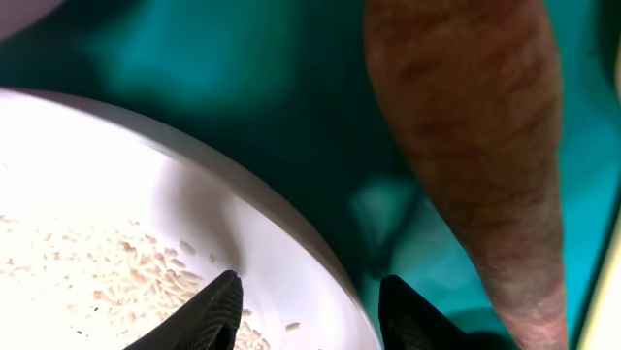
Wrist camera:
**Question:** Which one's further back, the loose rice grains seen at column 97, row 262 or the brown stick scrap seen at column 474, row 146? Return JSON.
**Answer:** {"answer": "loose rice grains"}

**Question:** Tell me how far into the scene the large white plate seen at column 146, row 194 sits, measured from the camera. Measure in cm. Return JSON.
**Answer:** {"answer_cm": 9}

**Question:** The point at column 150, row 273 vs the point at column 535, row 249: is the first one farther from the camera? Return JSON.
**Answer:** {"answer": true}

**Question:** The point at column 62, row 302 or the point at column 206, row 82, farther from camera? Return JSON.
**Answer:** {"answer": "point at column 62, row 302"}

